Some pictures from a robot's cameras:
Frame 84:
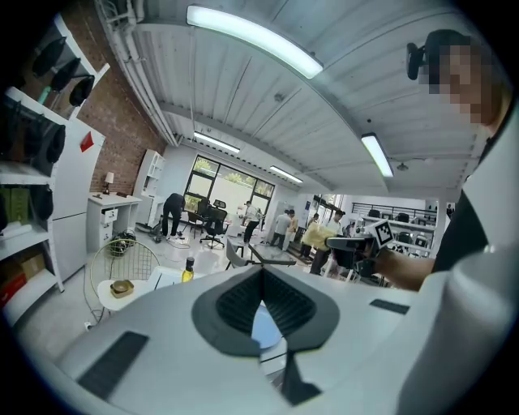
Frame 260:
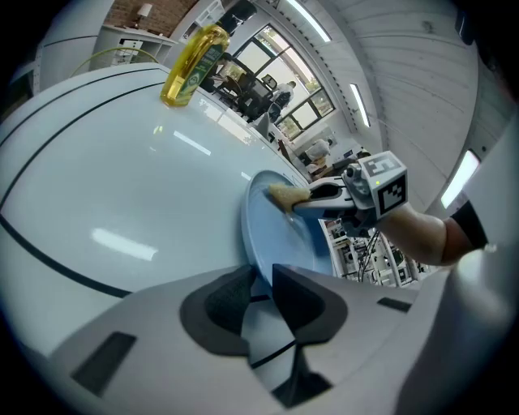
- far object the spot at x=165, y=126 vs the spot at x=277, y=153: spot at x=277, y=153
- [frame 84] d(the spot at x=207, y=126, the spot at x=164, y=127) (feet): 4.1
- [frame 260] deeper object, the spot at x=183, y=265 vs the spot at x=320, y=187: spot at x=320, y=187
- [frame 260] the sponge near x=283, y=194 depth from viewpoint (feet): 0.7
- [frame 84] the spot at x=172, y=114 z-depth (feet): 6.4
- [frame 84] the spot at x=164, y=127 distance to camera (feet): 7.5
